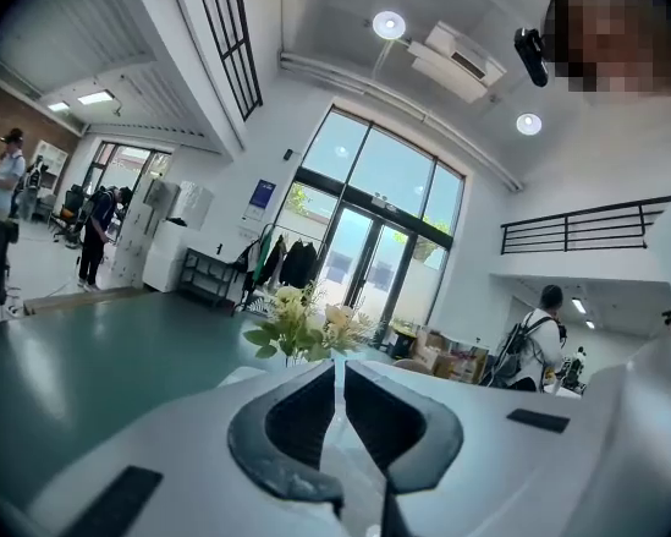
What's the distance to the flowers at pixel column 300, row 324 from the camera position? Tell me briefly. Close to 0.29 m.
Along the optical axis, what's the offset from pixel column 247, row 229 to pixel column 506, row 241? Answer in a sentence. Pixel column 506, row 241 is farther by 0.60 m.
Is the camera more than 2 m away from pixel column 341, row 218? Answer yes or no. yes
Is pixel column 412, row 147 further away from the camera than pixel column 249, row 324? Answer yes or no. yes
